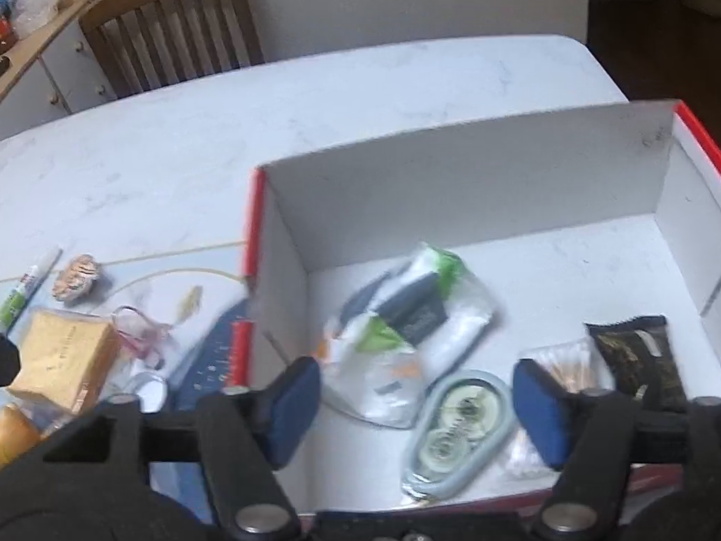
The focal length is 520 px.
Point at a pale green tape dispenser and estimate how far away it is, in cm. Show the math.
Location: (457, 427)
Opposite edges: (419, 422), (495, 456)
Apparent size = sqrt((495 - 419)**2 + (456 - 422)**2) = 83 px
Actual size ~ 4.7 cm
Depth = focal length * actual size / apparent size = 520 * 4.7 / 83 = 29.4 cm
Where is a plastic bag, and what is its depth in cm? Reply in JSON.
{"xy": [408, 321], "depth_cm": 30.5}
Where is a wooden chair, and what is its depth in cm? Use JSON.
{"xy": [172, 22], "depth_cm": 112.6}
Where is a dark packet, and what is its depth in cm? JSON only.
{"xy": [635, 357], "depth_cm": 27.9}
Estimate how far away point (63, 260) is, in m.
0.442
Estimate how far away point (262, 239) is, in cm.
28.5
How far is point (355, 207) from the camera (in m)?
0.346
